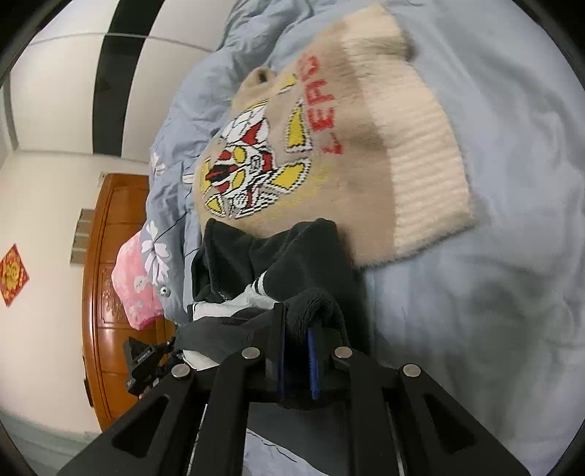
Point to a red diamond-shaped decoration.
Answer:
[13,275]

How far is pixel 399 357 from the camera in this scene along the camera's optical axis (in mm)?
126

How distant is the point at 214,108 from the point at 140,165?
157.5cm

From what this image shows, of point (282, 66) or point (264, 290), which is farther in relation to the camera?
point (282, 66)

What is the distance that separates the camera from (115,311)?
3.205ft

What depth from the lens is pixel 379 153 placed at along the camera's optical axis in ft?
0.46

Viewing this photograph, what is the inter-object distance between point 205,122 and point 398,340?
1.940ft

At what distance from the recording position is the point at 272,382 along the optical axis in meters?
0.07

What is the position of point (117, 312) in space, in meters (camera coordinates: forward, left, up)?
(0.981, 1.011, -0.361)

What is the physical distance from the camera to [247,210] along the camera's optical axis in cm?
26.6

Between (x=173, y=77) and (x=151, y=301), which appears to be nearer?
(x=151, y=301)

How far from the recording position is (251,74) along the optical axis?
0.32m

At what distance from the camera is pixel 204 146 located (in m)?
0.52

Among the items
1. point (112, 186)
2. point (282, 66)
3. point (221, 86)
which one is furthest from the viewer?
point (112, 186)

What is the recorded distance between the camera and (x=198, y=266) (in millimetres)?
331

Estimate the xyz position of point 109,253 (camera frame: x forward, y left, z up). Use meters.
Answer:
(1.058, 1.129, -0.019)

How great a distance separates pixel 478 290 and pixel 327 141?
15.2 cm

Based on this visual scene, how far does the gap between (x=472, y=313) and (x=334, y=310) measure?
0.260 ft
